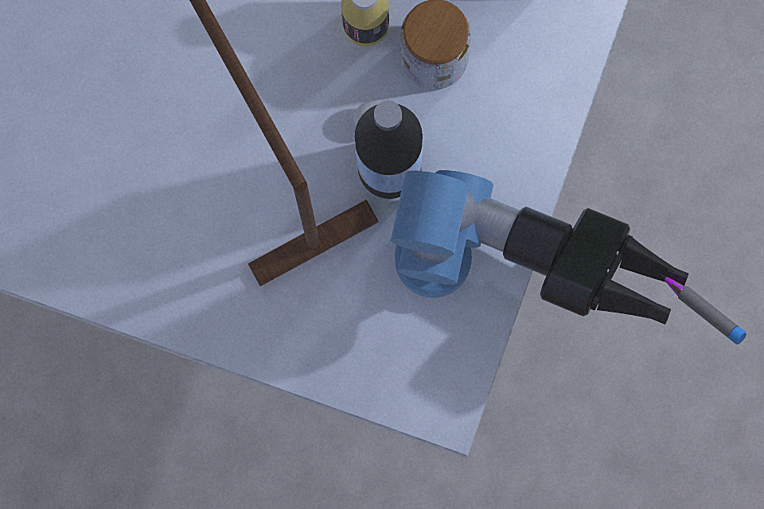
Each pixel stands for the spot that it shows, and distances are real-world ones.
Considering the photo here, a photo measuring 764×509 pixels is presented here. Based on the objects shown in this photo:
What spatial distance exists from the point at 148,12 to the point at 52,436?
847mm

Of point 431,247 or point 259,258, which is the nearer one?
point 431,247

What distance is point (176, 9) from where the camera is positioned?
9.812 ft

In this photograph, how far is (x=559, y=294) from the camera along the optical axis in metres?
2.794

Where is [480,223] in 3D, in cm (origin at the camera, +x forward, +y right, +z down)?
(284.8, 11.3, -3.6)

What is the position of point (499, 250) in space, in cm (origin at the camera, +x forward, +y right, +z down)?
(286.2, 13.6, -0.5)

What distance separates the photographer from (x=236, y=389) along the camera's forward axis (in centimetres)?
360.7

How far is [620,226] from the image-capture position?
2.874 metres

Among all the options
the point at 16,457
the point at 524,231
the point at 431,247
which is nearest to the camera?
the point at 431,247

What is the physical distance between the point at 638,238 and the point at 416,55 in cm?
88.3

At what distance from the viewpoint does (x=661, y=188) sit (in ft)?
11.966

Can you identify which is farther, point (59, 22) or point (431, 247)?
point (59, 22)

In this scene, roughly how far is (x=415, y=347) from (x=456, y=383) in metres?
0.065

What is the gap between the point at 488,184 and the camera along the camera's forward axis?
112.77 inches

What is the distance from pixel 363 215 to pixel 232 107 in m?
0.206

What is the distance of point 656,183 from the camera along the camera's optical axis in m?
3.648

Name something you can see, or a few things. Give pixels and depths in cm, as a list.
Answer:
- marker (707, 311): 281.4 cm

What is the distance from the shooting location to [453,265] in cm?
280.3
